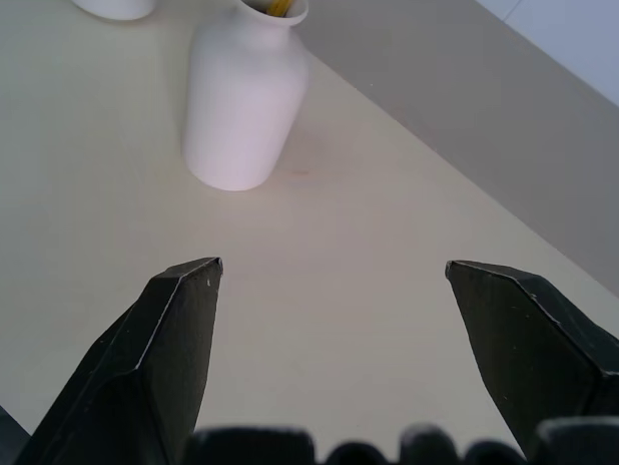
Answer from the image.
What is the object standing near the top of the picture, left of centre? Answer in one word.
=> Vase
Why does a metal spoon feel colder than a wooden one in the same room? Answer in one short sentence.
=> Metal conducts heat away from your hand faster than wood does.
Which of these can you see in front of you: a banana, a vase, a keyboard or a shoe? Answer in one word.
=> Vase
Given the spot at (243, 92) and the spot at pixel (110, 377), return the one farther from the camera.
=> spot at (243, 92)
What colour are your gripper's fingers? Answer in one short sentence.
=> My gripper's fingers are black.
